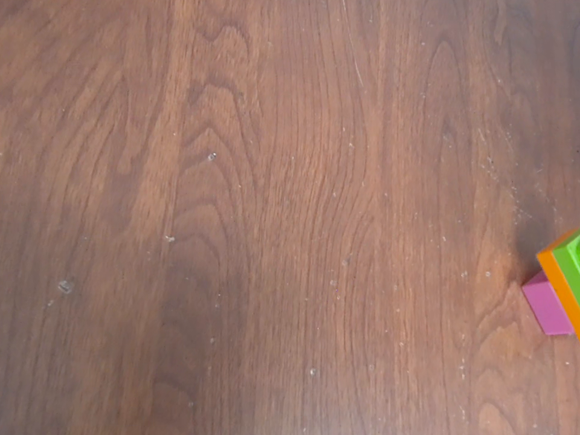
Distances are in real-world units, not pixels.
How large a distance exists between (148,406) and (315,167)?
0.14 metres

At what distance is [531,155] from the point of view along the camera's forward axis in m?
0.27

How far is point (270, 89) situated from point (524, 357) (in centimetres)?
20.3

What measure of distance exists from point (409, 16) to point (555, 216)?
0.505 ft

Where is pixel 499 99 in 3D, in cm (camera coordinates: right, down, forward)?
(14.1, -7.2, 28.0)

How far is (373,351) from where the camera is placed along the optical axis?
7.91 inches

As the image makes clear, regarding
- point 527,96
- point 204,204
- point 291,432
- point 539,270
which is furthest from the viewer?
point 527,96

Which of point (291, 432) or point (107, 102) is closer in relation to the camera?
point (291, 432)

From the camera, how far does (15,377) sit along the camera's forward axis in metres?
0.15

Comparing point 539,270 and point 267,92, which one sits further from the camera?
point 539,270

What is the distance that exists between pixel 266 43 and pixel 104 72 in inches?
3.31

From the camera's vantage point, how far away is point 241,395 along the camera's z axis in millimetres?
177

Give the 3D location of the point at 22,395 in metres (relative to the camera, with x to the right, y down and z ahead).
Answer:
(-0.103, 0.065, 0.154)

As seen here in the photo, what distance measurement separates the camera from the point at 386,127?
24.4cm

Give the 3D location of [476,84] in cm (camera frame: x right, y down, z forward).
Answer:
(12.4, -8.0, 27.7)

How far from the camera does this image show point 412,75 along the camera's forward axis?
263mm

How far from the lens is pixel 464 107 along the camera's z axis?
26.8 centimetres

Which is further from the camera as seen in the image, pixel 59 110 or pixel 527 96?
pixel 527 96

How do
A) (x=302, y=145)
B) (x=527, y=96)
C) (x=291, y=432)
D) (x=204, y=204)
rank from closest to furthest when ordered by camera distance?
(x=291, y=432) < (x=204, y=204) < (x=302, y=145) < (x=527, y=96)

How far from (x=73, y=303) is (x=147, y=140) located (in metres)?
0.08

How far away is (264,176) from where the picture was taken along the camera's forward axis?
212 millimetres

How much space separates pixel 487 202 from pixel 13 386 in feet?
0.84

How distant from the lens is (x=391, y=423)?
19.2 centimetres
